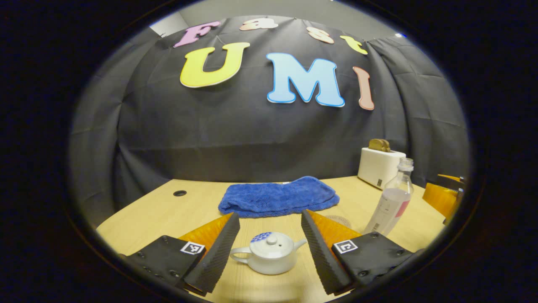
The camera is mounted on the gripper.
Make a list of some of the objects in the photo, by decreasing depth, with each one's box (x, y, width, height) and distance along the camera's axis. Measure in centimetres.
1. blue letter M: [266, 53, 79, 54], 51.5 cm
2. yellow letter U: [180, 43, 70, 45], 44.5 cm
3. white toaster: [358, 147, 48, 42], 41.7 cm
4. blue towel: [218, 176, 121, 42], 37.1 cm

